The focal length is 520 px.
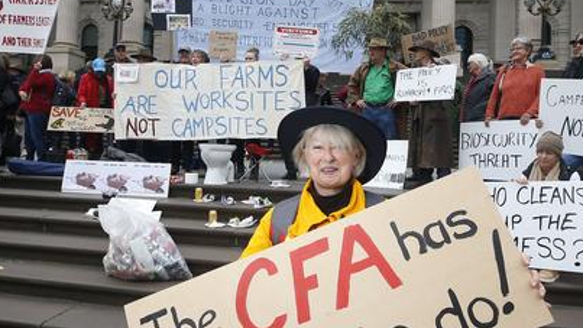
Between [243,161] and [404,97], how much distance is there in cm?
298

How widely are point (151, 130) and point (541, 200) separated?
17.3ft

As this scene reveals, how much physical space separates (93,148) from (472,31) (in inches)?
1225

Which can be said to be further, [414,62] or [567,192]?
[414,62]

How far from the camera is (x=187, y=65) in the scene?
24.6 feet

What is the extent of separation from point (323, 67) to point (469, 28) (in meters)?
16.6

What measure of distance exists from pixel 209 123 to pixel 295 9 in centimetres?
1529

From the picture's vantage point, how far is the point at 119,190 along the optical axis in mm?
7090

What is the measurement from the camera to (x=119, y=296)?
4.54 m

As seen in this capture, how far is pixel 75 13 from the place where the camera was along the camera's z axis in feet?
109

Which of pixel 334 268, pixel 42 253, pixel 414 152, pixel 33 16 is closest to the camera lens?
pixel 334 268

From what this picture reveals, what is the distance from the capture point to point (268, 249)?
1884 millimetres

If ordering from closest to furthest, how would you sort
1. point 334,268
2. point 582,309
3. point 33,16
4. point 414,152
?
point 334,268 → point 582,309 → point 414,152 → point 33,16

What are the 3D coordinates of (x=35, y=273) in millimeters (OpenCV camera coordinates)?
(-2468, 1065, 4980)

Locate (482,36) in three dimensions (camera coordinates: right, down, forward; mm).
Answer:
(12681, -8403, 34621)

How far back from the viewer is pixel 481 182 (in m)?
1.77

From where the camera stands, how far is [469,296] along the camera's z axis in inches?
67.5

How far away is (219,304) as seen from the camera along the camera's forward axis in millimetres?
1842

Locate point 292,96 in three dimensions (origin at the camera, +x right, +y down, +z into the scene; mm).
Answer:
(23, -924, 7169)

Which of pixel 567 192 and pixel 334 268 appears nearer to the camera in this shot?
pixel 334 268

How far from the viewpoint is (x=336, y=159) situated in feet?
6.78

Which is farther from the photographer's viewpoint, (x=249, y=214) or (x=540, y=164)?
(x=249, y=214)

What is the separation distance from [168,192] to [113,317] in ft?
9.02
